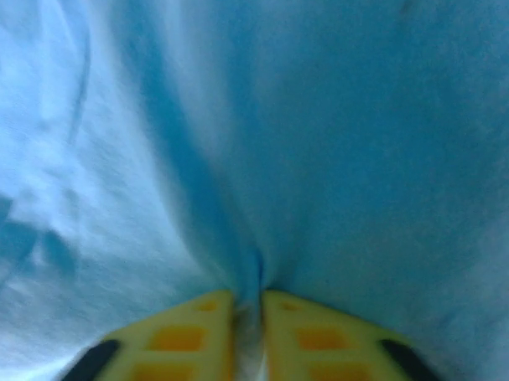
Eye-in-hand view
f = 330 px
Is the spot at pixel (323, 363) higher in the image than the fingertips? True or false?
False.
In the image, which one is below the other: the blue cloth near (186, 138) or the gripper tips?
The gripper tips.
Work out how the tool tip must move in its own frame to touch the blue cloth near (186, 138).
Left: 1.7 cm, then up: 4.3 cm, then forward: 2.0 cm.
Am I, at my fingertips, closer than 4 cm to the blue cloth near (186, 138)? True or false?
False.
